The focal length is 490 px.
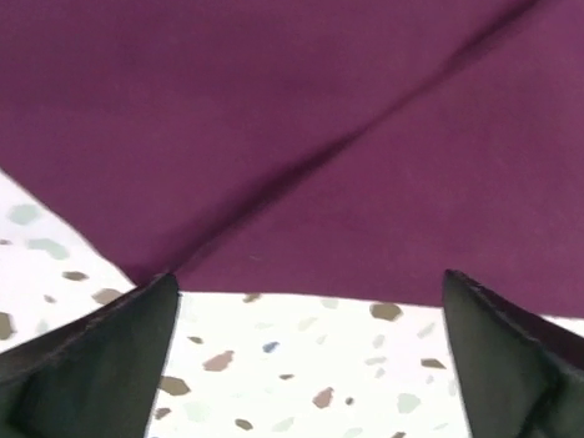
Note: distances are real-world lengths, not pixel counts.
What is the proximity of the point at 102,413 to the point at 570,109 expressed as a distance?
0.219 m

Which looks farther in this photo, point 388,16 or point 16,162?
point 16,162

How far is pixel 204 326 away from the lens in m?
0.278

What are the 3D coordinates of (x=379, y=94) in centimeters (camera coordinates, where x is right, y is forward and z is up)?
(3.9, 20.8, 5.5)

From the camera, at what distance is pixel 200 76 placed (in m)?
0.203

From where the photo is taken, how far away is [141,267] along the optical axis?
0.251 metres

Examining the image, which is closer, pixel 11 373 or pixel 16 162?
pixel 11 373

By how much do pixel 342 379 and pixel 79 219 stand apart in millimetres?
181

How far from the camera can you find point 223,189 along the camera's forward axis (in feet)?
0.752

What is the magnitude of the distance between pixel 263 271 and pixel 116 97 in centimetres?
10.1

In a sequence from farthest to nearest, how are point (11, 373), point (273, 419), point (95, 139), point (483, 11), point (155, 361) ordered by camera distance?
point (273, 419) → point (95, 139) → point (483, 11) → point (155, 361) → point (11, 373)

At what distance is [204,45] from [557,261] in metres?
0.193

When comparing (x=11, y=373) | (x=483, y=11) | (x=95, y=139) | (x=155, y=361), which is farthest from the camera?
(x=95, y=139)

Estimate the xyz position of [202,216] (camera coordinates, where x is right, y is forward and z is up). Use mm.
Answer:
(-42, 236, 1)

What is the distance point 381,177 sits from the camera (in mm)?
224

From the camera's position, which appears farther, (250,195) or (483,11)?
(250,195)

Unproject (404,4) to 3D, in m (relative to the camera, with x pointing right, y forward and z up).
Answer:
(0.046, 0.189, 0.087)

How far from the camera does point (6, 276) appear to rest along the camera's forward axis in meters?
0.254

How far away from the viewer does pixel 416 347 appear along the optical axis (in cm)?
29.8

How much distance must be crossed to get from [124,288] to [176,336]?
0.042 meters

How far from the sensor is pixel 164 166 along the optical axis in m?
0.223

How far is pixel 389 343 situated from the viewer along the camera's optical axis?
294 millimetres

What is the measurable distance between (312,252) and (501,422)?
146 mm
